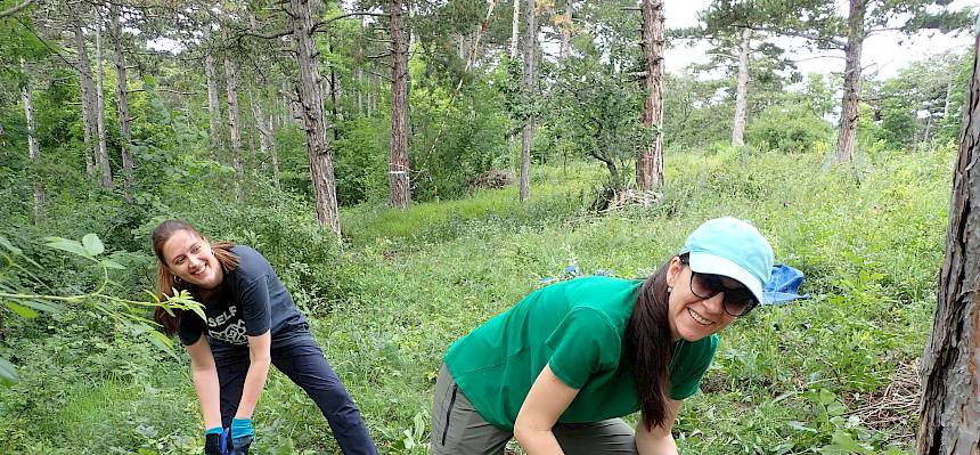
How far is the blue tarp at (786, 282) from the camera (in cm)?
411.3
